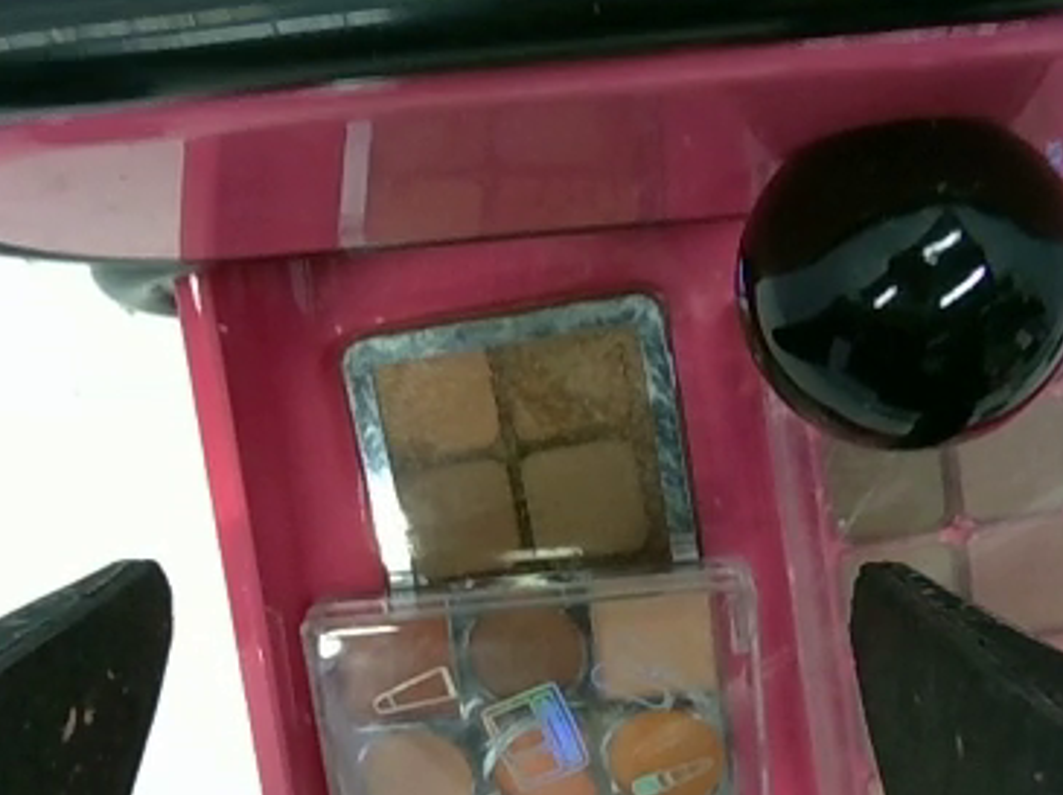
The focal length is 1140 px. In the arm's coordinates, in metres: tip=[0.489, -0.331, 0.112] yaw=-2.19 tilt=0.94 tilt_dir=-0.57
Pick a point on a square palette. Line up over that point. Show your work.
Square palette: at (537, 744)
Where the gripper would land: (525, 575)
Gap right in the picture ≈ 0.001 m
Gap up in the picture ≈ -0.027 m
Picture right, in the arm's axes = (cos(yaw), sin(yaw)) = (cos(-2.19), sin(-2.19)) = (-0.580, -0.814)
Picture up, in the arm's axes = (-sin(yaw), cos(yaw)) = (0.814, -0.580)
Move = gap right × picture right + gap up × picture up = 0.001 × (-0.580, -0.814) + (-0.027) × (0.814, -0.580) = (-0.023, 0.015) m
New position = tip + move = (0.489, -0.331) + (-0.023, 0.015) = (0.466, -0.316) m
Length of the move = √((-0.023)² + 0.015²) = 0.027 m
Lined up before moving (within 0.02 m)? 0.027 ≥ 0.02, so no
